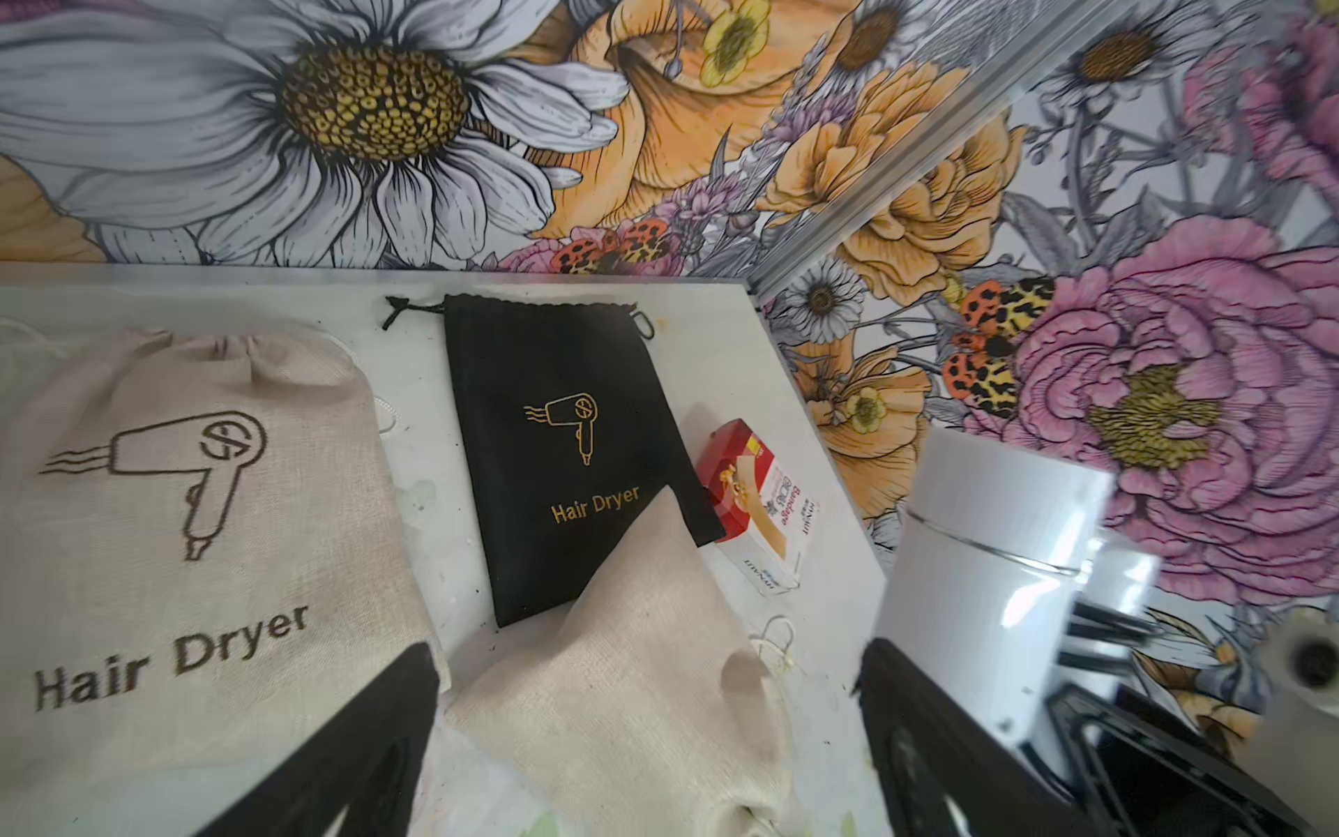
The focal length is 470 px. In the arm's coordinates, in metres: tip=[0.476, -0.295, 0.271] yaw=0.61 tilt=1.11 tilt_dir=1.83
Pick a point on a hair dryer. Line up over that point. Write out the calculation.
Hair dryer: at (994, 579)
Going straight down, the gripper lands at: (408, 689)
Error right in the image ≈ 0.157 m
Error up in the image ≈ 0.033 m
Image right, in the arm's axes = (cos(yaw), sin(yaw)) = (cos(0.61), sin(0.61)) = (0.820, 0.573)
Image up, in the arm's axes = (-sin(yaw), cos(yaw)) = (-0.573, 0.820)
Move = error right × image right + error up × image up = 0.157 × (0.820, 0.573) + 0.033 × (-0.573, 0.820) = (0.110, 0.117) m
New position = tip + move = (0.476, -0.295) + (0.110, 0.117) = (0.586, -0.178) m
Length of the move = √(0.110² + 0.117²) = 0.161 m
Lined up before the move (within 0.02 m)? 0.161 ≥ 0.02, so no
